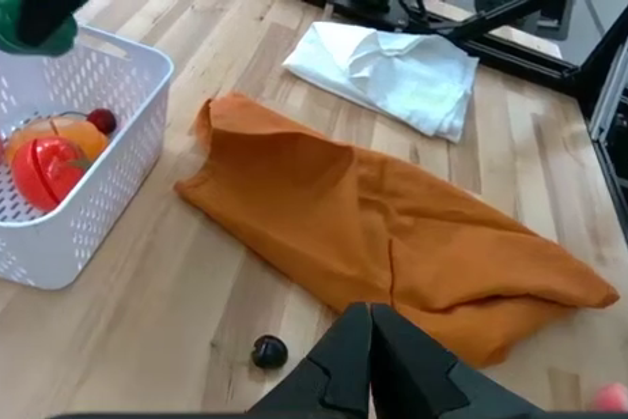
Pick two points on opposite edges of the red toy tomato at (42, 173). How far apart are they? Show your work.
True span ≈ 5.0 cm
Opposite edges: (23, 195), (70, 142)
Span in pixels = sqrt((70 - 23)^2 + (195 - 142)^2) = 71 px
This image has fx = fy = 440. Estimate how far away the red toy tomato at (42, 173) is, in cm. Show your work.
Distance from the camera = focal length * true span / span in pixels = 440 * 5.0 / 71 = 31.0 cm
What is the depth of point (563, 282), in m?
0.40
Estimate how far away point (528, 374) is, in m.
0.36
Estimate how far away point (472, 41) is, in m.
0.71
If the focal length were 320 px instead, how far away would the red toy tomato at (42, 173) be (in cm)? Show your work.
Distance from the camera = focal length * true span / span in pixels = 320 * 5.0 / 71 = 22.5 cm
